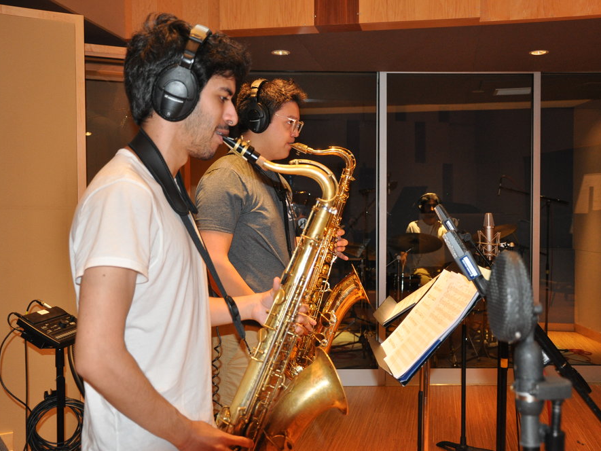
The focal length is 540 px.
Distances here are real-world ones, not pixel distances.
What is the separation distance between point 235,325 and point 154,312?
471 millimetres

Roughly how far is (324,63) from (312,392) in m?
3.26

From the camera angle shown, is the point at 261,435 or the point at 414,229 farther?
the point at 414,229

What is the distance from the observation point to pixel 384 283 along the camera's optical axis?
5.14 m

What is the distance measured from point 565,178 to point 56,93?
14.5 feet

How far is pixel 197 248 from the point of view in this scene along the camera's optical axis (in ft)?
4.71

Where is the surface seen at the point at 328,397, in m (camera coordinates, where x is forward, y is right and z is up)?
(2.03, 0.10, -0.64)

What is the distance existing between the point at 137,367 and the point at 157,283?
19 centimetres

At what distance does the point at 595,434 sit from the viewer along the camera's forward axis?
12.5 feet

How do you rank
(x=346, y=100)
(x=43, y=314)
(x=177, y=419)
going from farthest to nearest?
(x=346, y=100)
(x=43, y=314)
(x=177, y=419)

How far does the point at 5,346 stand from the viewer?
3114 mm

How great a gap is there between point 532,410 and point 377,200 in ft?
14.2

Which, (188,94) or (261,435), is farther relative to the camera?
(261,435)

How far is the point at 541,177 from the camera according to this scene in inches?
203

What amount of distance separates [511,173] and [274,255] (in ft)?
11.5

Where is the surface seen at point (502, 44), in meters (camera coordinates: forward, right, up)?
(3.96, 1.48, 1.32)

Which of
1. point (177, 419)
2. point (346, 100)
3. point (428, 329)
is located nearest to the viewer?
point (177, 419)

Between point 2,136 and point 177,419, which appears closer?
point 177,419

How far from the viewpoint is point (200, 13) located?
12.6ft

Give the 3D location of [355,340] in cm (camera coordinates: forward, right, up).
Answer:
(529, 54, -112)

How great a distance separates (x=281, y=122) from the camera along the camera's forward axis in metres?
2.63

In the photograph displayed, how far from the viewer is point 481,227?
5.16 meters

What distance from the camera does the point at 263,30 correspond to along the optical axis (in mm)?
3697
